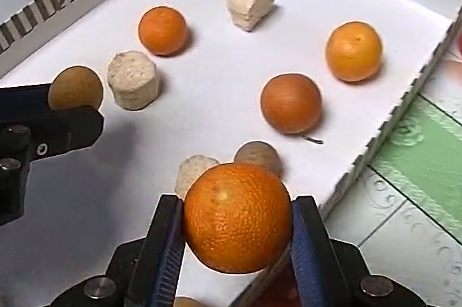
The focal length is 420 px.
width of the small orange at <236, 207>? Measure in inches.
About 1.1 in, judging by the image.
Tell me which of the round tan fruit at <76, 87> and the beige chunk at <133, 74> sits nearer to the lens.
The round tan fruit is closer.
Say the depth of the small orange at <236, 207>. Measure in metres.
Depth: 0.107 m.
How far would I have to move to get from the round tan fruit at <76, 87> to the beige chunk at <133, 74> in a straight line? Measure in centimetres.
I'd say 5.3 cm.
